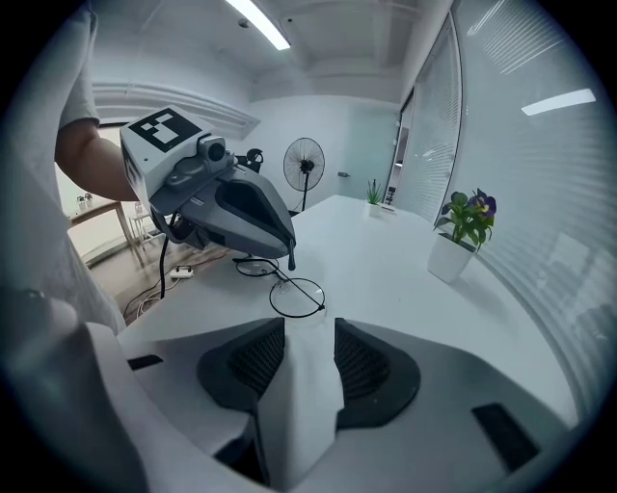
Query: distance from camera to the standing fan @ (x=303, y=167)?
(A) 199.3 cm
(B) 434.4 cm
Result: A
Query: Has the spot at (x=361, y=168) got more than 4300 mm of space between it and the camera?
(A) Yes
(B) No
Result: B
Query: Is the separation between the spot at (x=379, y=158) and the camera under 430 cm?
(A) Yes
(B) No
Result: A
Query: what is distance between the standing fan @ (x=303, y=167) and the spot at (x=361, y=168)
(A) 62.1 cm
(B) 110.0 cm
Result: B
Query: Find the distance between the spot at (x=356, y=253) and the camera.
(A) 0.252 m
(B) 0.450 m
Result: A
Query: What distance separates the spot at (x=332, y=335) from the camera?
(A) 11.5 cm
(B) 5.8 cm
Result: A
